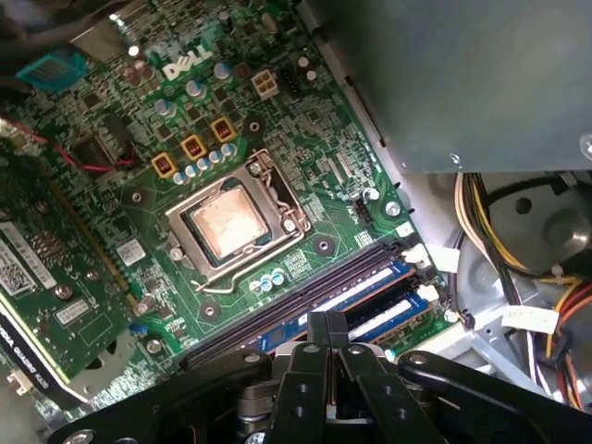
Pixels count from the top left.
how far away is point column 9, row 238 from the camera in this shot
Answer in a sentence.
Its depth is about 14.7 cm.

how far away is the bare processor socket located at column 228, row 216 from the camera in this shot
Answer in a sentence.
Its depth is about 19.6 cm.

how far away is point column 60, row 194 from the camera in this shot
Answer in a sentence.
Its depth is about 19.4 cm.

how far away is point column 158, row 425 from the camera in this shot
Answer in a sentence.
Its depth is about 8.0 cm.

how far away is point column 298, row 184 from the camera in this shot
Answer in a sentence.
Its depth is about 20.1 cm.

